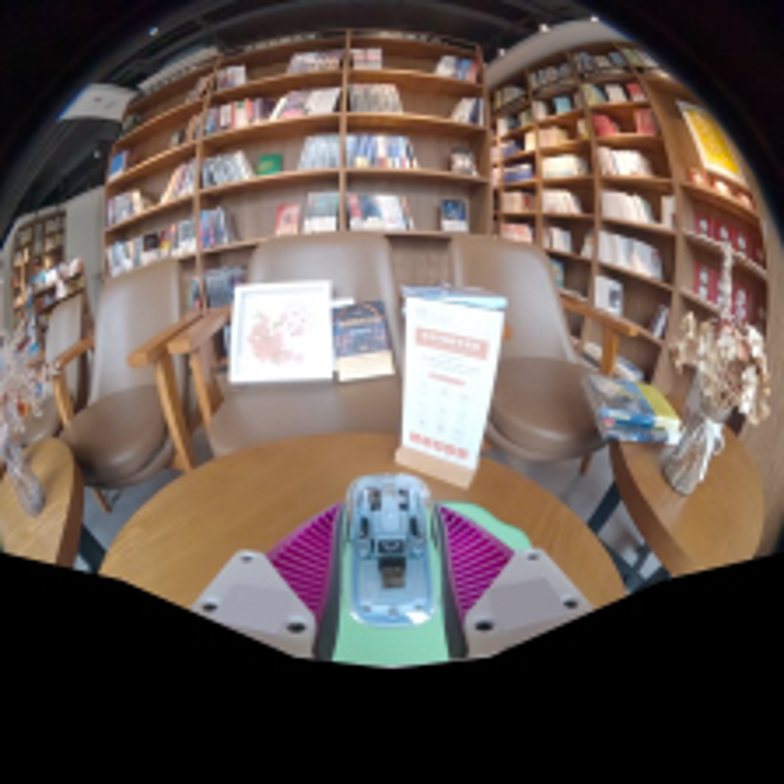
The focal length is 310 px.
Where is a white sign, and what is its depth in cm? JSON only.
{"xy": [278, 330], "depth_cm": 81.5}
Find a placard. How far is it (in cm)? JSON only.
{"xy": [449, 348], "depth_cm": 31.6}
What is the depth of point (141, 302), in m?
0.747
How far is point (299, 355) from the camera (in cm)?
81.8
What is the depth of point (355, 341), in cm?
83.7
